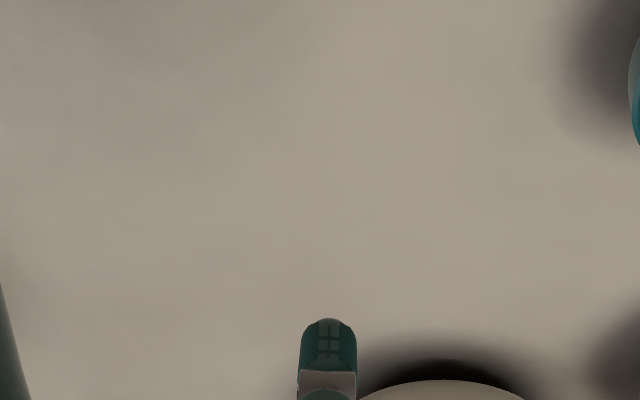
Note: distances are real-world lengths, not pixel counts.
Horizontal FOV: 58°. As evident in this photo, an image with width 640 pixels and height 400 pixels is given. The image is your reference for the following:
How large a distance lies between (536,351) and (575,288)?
0.082 meters

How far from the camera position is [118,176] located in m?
0.376

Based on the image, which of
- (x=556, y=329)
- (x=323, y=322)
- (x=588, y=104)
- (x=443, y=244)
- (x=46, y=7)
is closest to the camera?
(x=323, y=322)

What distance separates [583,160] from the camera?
1.156 ft

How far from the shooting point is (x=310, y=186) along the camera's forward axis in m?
0.375

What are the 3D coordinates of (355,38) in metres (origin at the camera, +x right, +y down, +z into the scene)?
(0.019, -0.086, 0.306)

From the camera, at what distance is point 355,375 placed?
0.549ft

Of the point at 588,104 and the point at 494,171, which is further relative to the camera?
the point at 494,171

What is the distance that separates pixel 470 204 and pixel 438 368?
0.628ft

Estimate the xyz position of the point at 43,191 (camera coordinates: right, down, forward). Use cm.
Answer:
(-18.5, -0.6, 38.7)

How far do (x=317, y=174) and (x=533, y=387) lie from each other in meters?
0.307

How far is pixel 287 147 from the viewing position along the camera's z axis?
0.355 meters

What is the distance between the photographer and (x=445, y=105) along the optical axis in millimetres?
331

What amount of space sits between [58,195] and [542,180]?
1.041 ft

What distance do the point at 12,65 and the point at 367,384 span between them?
383 millimetres

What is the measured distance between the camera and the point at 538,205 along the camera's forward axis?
1.239ft

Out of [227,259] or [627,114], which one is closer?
[627,114]

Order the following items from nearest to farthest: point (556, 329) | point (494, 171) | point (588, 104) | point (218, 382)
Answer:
1. point (588, 104)
2. point (494, 171)
3. point (556, 329)
4. point (218, 382)

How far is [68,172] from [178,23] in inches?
5.36

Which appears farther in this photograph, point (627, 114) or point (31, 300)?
point (31, 300)

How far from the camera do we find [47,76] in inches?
12.96

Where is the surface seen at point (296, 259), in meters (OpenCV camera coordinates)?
(-0.017, 0.043, 0.421)

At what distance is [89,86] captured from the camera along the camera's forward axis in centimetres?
33.2
